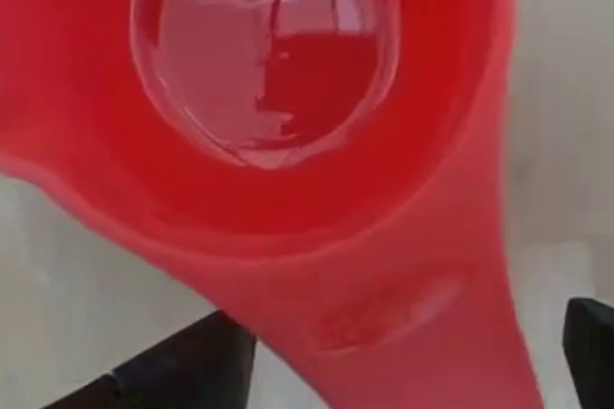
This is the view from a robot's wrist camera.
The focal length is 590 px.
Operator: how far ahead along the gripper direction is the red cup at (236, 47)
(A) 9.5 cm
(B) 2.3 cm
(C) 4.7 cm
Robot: B
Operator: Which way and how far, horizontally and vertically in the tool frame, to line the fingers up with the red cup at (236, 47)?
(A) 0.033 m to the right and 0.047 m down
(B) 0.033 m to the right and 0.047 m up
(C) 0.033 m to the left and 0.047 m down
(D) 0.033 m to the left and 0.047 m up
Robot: D
